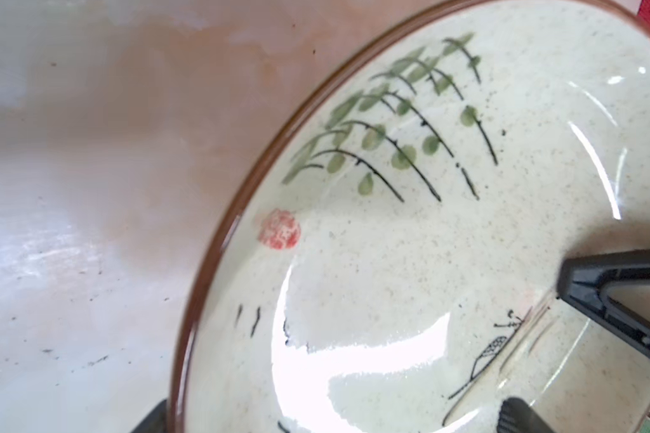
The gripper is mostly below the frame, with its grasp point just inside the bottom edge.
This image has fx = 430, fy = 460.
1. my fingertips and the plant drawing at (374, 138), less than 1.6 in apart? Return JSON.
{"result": false}
